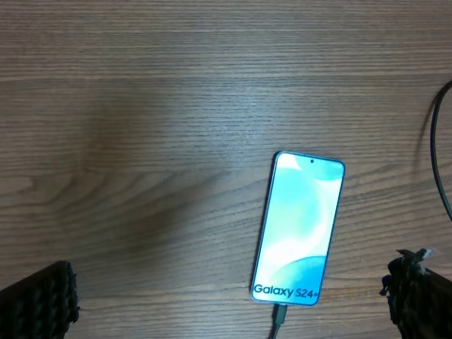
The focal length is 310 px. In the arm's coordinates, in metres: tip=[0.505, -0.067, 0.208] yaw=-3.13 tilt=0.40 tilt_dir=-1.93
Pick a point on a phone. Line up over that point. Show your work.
Phone: at (308, 175)
Spot straight below the gripper: (190, 186)
Error right in the picture ≈ 0.118 m
Error up in the picture ≈ 0.012 m
Picture right, in the arm's axes = (cos(yaw), sin(yaw)) = (cos(-3.13), sin(-3.13)) = (-1.000, -0.012)
Picture up, in the arm's axes = (-sin(yaw), cos(yaw)) = (0.012, -1.000)
Move = error right × picture right + error up × picture up = 0.118 × (-1.000, -0.012) + 0.012 × (0.012, -1.000) = (-0.118, -0.013) m
New position = tip + move = (0.505, -0.067) + (-0.118, -0.013) = (0.387, -0.080) m
Length of the move = √((-0.118)² + (-0.013)²) = 0.119 m
Already lined up (within 0.02 m)? 0.119 ≥ 0.02, so no
